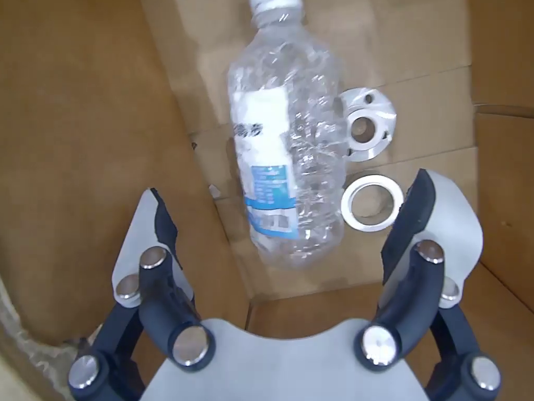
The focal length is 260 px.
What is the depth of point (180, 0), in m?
0.184
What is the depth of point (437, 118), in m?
0.208
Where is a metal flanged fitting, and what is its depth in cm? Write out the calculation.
Location: (370, 113)
Opposite edges: (366, 88), (374, 157)
Apparent size = sqrt((374 - 366)^2 + (157 - 88)^2) = 69 px
True size ≈ 5.6 cm
Depth = focal length * true size / apparent size = 260 * 5.6 / 69 = 21.1 cm
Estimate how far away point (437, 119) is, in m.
0.208
